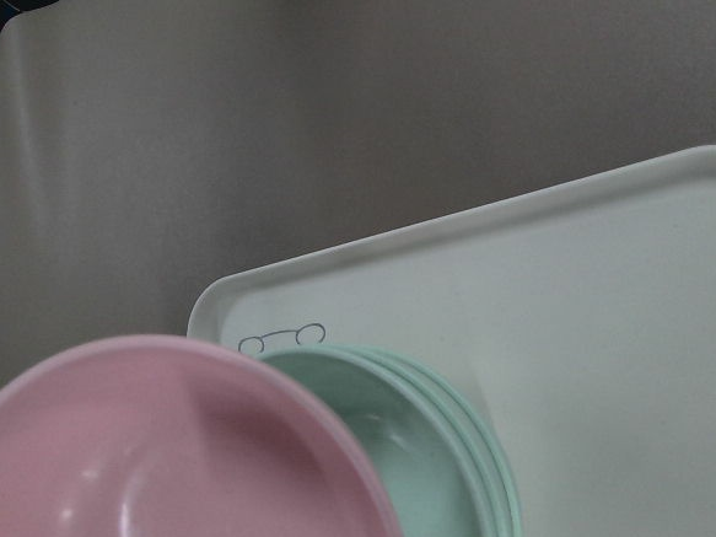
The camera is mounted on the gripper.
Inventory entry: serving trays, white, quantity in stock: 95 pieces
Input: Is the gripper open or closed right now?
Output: Can't tell, its fingers aren't visible
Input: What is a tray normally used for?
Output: A tray is normally used for carrying or holding food, dishes or other small items.
Input: How far off is the spot at column 328, row 159 from the pink bowl at column 171, row 461, in centimetres? No need to be exact.
Output: 19 centimeters
Input: Estimate the distance between the camera and the spot at column 434, row 380. Measure in centimetres. No need to be exact.
Output: 27 centimeters
Input: i need the depth for the spot at column 328, row 159
Measure in centimetres. No need to be exact.
Output: 32 centimeters
Input: how much farther is the spot at column 22, row 20 compared to the pink bowl at column 171, row 461
Measure in centimetres. No need to be exact.
Output: 29 centimeters
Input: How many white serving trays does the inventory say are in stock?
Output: The inventory lists 95 pieces in stock.
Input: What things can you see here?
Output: Pink bowl, stacked mint-green bowls, white tray, grey surface
